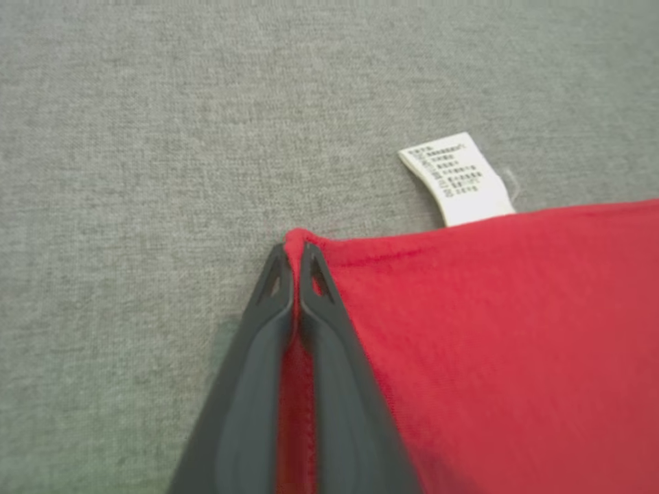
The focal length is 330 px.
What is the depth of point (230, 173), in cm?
9.8
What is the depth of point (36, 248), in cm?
8.6
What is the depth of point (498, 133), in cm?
11.4
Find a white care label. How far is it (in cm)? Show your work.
Position in the image: (460, 176)
Endpoints: (432, 141), (484, 218)
Span in the image = √((484 − 432)² + (218 − 141)²) = 93 px
True span ≈ 3.0 cm
Distance = focal length × true span / span in the image = 330 × 3.0 / 93 = 10.6 cm
